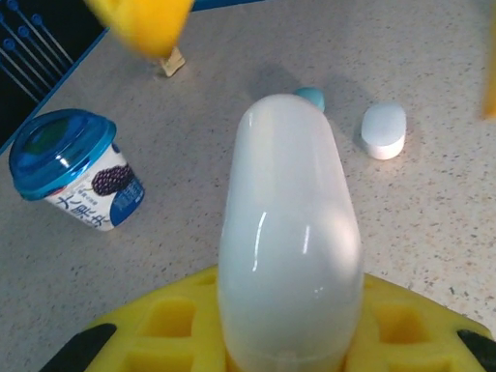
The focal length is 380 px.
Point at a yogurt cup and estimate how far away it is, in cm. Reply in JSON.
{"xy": [69, 164], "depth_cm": 32.6}
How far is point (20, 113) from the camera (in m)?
0.623
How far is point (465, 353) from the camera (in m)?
0.055
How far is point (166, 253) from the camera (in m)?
0.357
